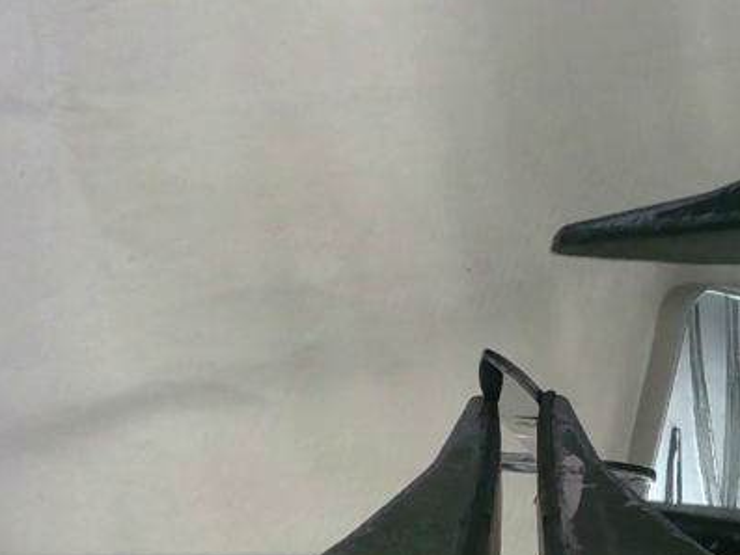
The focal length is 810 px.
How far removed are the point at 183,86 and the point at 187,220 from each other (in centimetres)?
5.1

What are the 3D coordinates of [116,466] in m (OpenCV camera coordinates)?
(-0.093, 0.072, 0.324)

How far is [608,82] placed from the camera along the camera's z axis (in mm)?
322

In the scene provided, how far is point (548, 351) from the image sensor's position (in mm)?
321

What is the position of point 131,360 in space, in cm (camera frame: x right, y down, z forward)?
(-8.7, 3.2, 32.5)

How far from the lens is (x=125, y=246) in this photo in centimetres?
32.6

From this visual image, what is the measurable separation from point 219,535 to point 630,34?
0.26 metres

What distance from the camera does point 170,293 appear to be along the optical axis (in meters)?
0.33

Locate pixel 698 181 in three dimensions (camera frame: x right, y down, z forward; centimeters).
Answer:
(13.7, -4.1, 32.0)

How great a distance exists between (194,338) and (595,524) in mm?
257

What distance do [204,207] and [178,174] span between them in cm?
1.6

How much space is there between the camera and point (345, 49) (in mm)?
325

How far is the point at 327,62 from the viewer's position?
32.6cm

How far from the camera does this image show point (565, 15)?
324mm

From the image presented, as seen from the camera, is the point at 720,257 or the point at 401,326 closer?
the point at 720,257

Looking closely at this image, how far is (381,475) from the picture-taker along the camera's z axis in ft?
1.06

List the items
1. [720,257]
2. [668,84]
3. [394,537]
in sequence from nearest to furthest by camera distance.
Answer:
1. [394,537]
2. [720,257]
3. [668,84]

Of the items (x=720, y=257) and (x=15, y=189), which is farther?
(x=15, y=189)

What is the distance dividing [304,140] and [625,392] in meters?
0.16

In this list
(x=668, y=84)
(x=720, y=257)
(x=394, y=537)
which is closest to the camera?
(x=394, y=537)

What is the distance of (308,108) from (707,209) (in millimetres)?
194

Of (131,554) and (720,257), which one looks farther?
(131,554)

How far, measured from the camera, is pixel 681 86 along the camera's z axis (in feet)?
1.05
